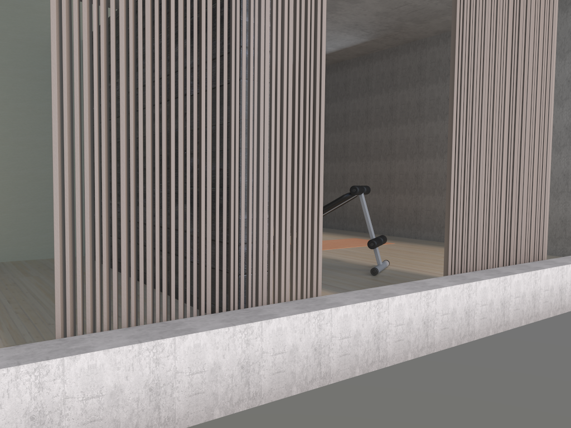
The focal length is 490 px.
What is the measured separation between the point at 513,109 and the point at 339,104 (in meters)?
5.26

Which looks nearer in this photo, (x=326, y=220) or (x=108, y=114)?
(x=108, y=114)

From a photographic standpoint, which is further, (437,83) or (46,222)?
(437,83)

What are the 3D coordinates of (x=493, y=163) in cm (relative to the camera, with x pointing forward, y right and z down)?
(296, 124, -31)

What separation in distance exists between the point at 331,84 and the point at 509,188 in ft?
18.5

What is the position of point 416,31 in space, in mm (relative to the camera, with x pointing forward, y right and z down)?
(6465, 1717, -2387)

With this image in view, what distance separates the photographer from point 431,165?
673cm

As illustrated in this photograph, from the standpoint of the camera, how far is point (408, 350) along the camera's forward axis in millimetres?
2272

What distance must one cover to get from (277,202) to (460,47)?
1.47 metres

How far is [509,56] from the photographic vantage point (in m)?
3.01

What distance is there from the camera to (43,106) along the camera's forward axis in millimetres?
4703

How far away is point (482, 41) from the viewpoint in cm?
283

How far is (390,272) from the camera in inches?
169

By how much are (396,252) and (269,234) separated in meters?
3.78

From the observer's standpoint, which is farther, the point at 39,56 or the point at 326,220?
the point at 326,220

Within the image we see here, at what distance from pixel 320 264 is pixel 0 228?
11.9ft

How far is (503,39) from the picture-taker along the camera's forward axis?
9.68ft

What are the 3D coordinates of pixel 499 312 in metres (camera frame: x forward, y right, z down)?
(2.71, 1.17, 0.54)

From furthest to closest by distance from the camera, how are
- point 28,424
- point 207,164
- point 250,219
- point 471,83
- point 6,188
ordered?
point 6,188, point 471,83, point 250,219, point 207,164, point 28,424

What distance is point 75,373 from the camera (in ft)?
4.62

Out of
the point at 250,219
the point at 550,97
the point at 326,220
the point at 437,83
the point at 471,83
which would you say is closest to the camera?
the point at 250,219

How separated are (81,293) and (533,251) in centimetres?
287

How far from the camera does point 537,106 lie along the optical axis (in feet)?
10.6
